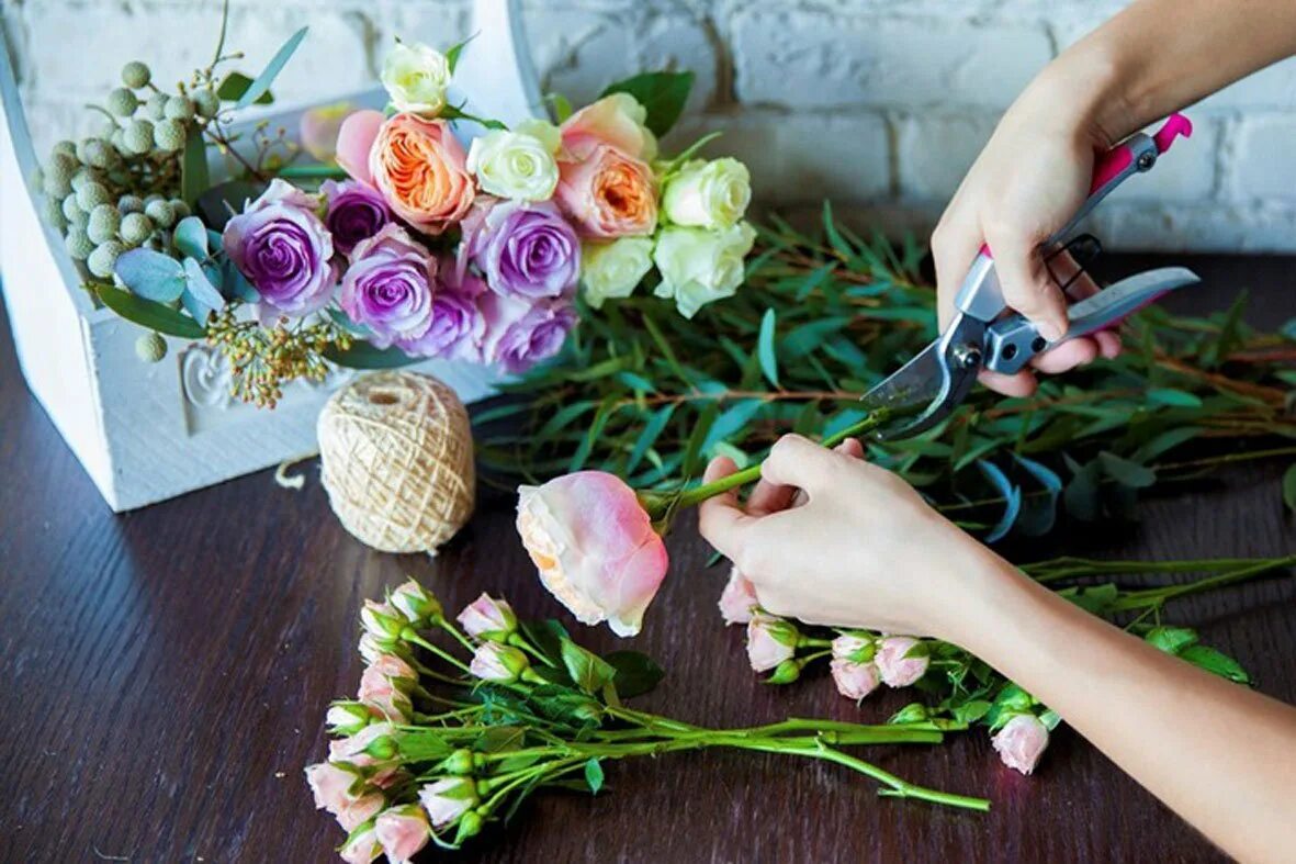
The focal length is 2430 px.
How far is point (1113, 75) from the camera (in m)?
1.156
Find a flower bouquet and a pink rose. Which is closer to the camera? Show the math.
Flower bouquet: pixel (387, 221), depth ≈ 125.9 cm
Pink rose: pixel (594, 548), depth ≈ 107.0 cm
Comparison: 107.0 < 125.9
Answer: pink rose
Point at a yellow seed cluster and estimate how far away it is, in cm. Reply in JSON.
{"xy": [272, 355], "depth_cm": 124.2}
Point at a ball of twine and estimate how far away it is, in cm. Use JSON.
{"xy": [398, 461], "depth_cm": 124.3}
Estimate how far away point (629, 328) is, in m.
1.401
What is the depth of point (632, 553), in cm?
107.7
